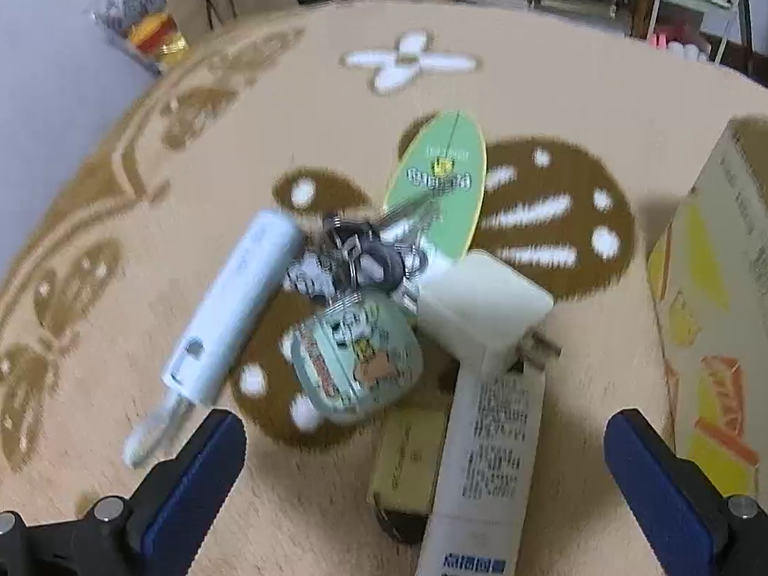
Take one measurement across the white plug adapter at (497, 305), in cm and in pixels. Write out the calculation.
True size ≈ 5.0 cm
Opposite edges: (453, 355), (523, 276)
Apparent size = √((523 - 453)² + (355 - 276)²) = 106 px
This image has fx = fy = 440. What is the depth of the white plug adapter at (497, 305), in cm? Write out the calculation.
Depth = focal length × true size / apparent size = 440 × 5.0 / 106 = 20.8 cm
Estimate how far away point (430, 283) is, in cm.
20.2
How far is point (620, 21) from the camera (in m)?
0.85
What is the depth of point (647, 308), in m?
0.21
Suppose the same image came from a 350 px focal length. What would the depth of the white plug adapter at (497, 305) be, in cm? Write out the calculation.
Depth = focal length × true size / apparent size = 350 × 5.0 / 106 = 16.5 cm
